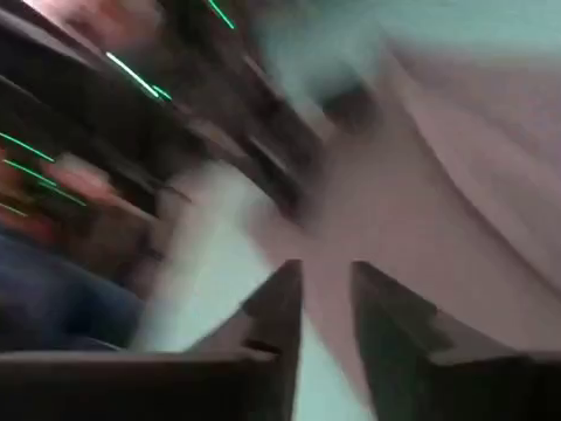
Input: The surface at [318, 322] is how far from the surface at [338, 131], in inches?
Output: 8.1
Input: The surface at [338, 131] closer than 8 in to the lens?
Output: nope
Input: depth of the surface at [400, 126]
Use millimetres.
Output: 355
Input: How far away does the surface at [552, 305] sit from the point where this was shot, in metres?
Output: 0.210
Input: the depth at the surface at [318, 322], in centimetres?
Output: 30.4
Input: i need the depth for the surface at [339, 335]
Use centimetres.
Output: 29.0
